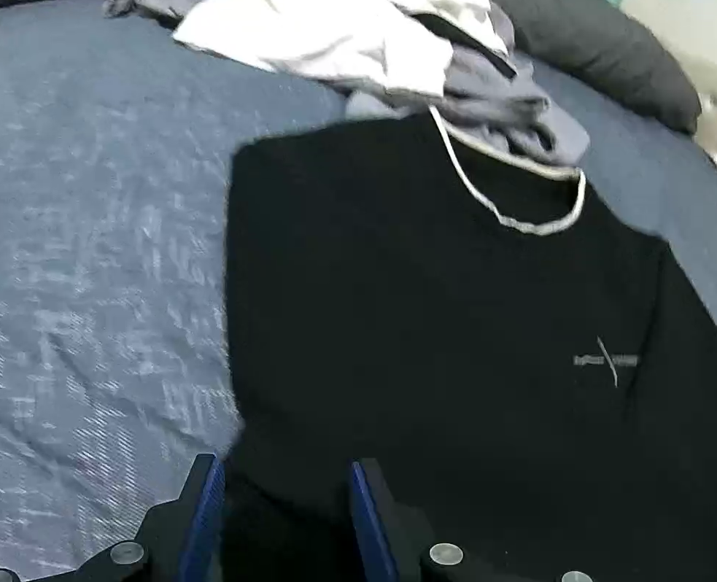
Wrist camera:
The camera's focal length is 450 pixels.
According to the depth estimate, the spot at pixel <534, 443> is 19 cm from the camera.
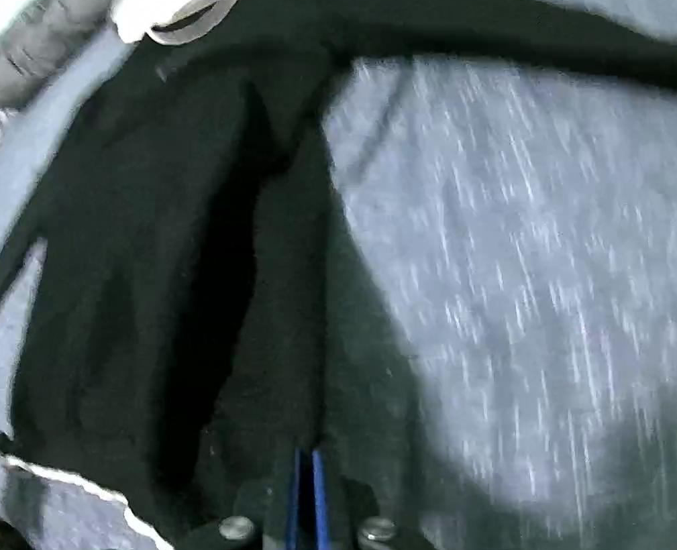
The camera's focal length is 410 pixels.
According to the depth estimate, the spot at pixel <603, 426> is 11 cm from the camera.
